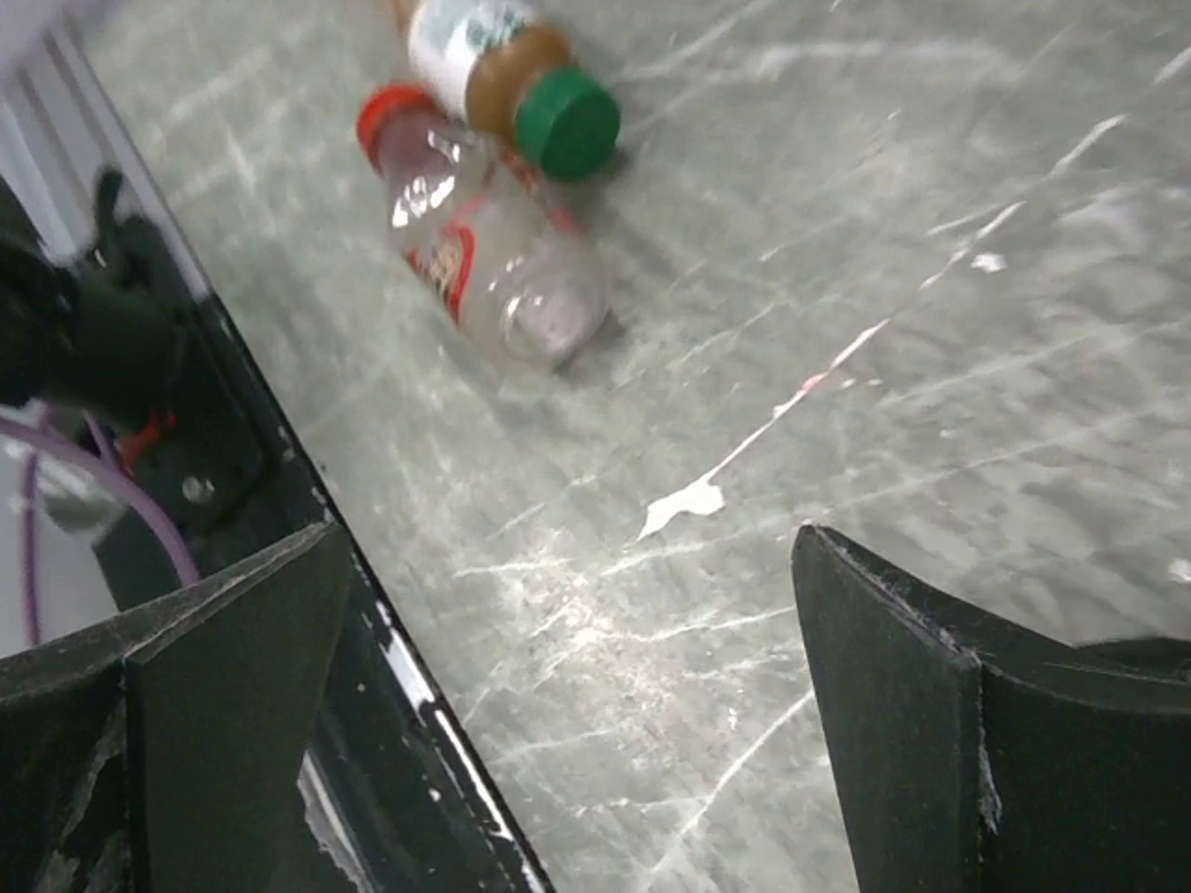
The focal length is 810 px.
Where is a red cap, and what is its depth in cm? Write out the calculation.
Pixel: (399, 97)
Edges: (359, 138), (422, 89)
Apparent span = √((422 − 359)² + (138 − 89)²) = 80 px
Real span ≈ 3.5 cm
Depth = focal length × real span / apparent span = 810 × 3.5 / 80 = 35.4 cm
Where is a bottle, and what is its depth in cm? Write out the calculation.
Pixel: (492, 242)
Edges: (414, 271), (536, 176)
Apparent span = √((536 − 414)² + (271 − 176)²) = 155 px
Real span ≈ 5.7 cm
Depth = focal length × real span / apparent span = 810 × 5.7 / 155 = 29.8 cm
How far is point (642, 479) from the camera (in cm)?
30.3
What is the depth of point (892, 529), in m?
0.264
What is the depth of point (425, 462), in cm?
34.4
